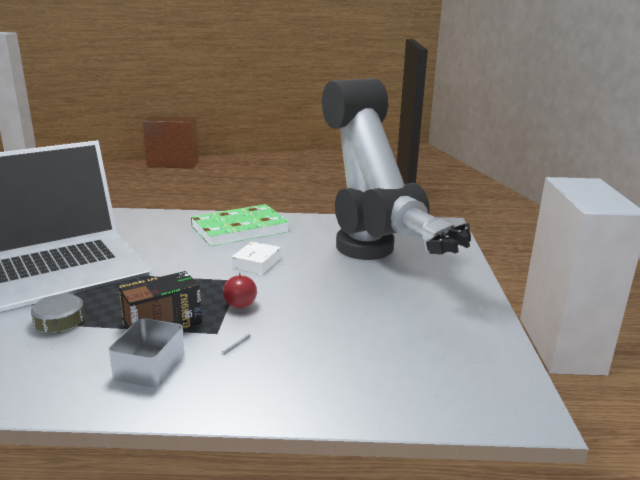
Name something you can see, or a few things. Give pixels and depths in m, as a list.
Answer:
- box (162, 300): 1.014 m
- laptop (58, 226): 1.341 m

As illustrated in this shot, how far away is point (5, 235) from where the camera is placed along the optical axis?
50.56 inches

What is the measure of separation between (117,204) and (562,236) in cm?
252.2

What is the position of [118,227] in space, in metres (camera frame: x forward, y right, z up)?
(1.474, -0.494, 0.031)

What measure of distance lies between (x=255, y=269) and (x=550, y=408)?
2.078 ft

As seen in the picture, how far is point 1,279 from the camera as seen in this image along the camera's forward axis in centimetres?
118.2

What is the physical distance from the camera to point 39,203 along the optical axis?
131.7cm

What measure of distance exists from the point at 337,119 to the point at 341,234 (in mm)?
260

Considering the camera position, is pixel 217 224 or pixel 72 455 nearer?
pixel 217 224

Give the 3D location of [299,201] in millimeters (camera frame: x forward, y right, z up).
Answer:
(3655, -125, 234)

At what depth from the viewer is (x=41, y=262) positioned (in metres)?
1.255

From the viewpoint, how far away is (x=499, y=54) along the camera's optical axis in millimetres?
3953

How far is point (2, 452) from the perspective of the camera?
66.69 inches

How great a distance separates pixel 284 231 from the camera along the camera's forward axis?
57.79 inches

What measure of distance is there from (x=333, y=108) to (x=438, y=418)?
0.713m

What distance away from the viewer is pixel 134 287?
3.378 ft

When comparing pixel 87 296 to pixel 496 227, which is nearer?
pixel 87 296

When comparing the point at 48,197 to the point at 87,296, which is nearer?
the point at 87,296
